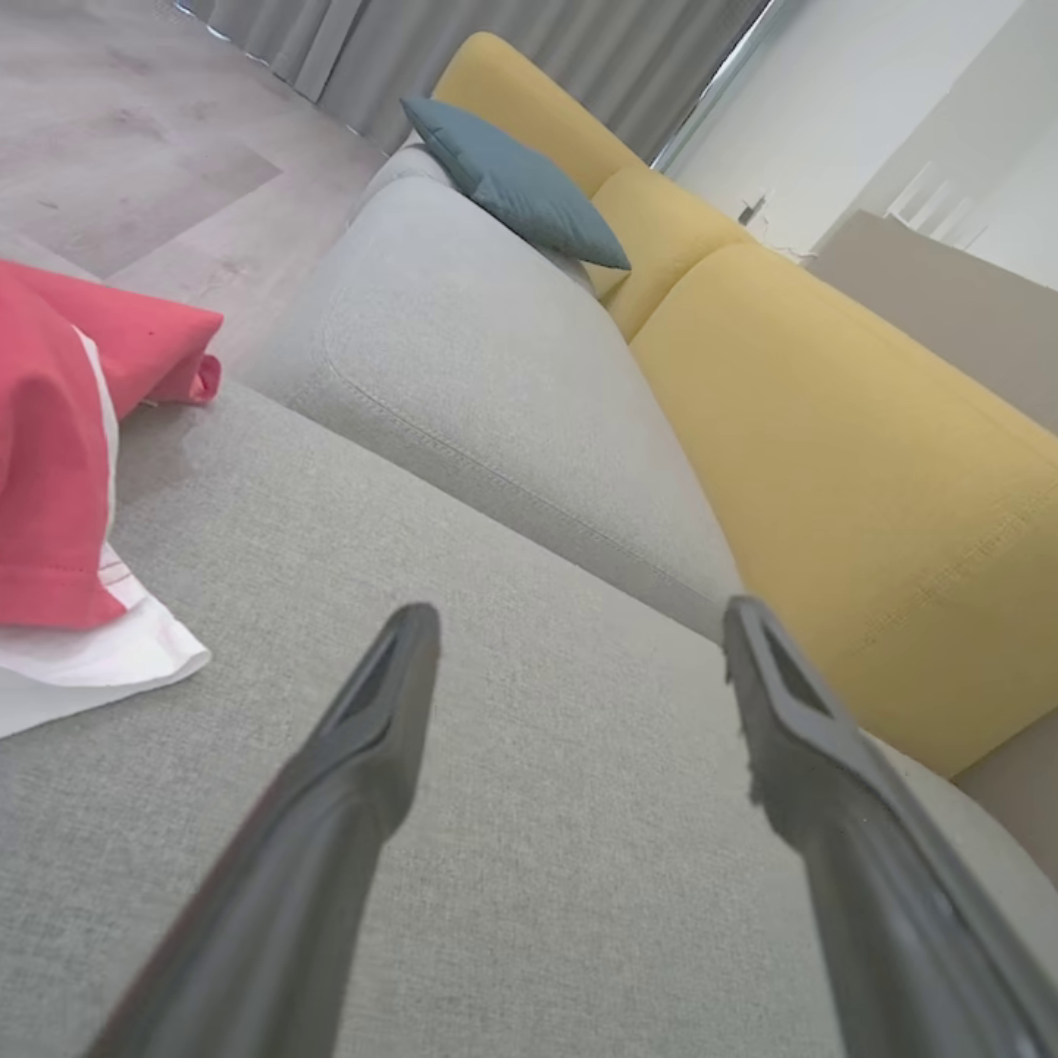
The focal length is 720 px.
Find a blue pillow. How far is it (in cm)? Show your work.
Pixel: (507, 178)
Edge pixels: (404, 99), (627, 268)
Span in pixels = √((627 - 404)² + (268 - 99)²) = 280 px
Actual span ≈ 64.5 cm
Depth = focal length × actual span / span in pixels = 720 × 64.5 / 280 = 165.9 cm
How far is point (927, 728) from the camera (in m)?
0.804
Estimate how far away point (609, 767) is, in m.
0.336
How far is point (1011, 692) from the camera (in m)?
0.788
